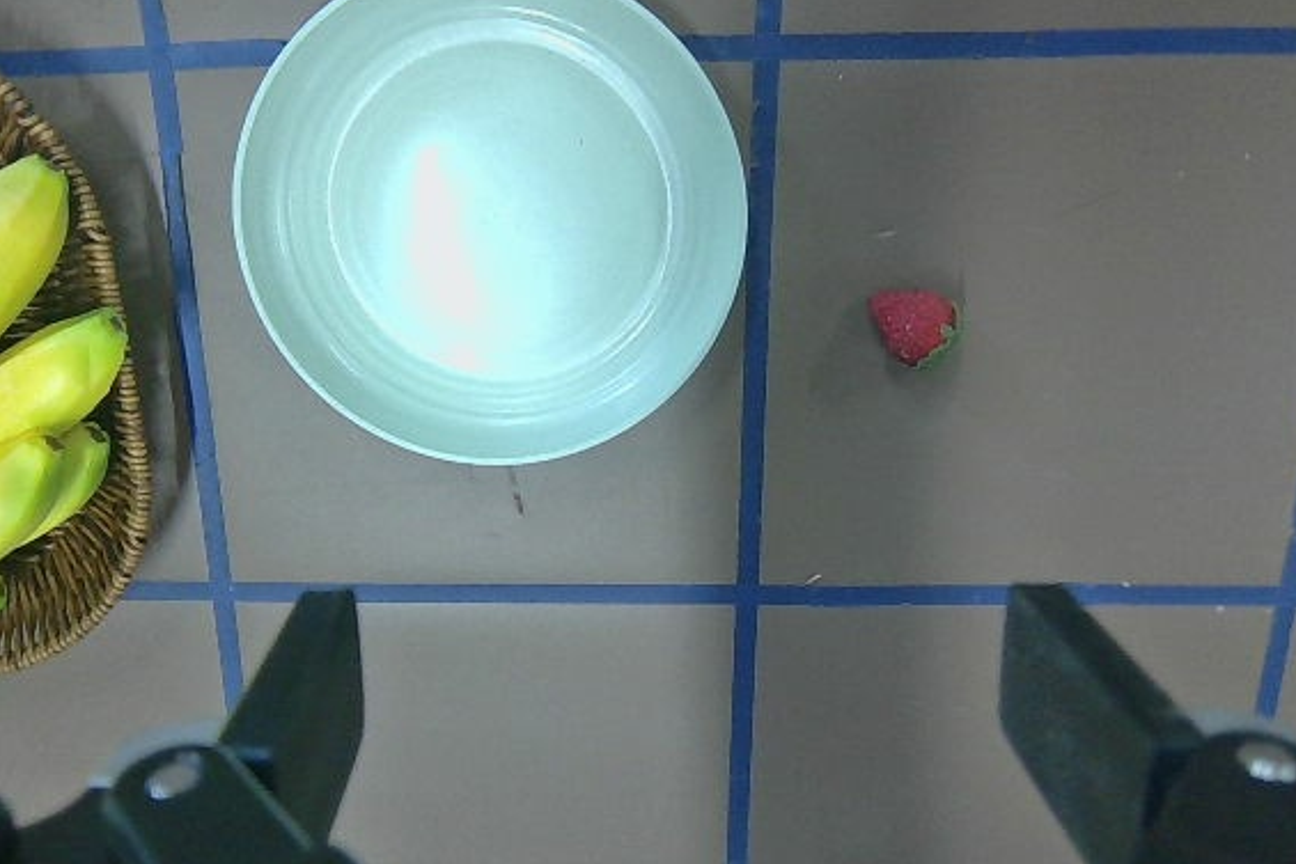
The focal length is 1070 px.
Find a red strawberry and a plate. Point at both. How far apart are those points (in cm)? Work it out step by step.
Red strawberry: pixel (914, 317), depth ≈ 42.0 cm
Plate: pixel (489, 205), depth ≈ 43.0 cm
Offset in the image plane ≈ 17.3 cm
Depth offset = 43.0 − 42.0 = 1.0 cm
Total distance = √(offset in the image plane² + depth offset²) = √(17.3² + 1.0²) = 17.3 cm
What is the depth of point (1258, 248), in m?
0.432
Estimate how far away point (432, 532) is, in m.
0.479
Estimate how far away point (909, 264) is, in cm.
43.8
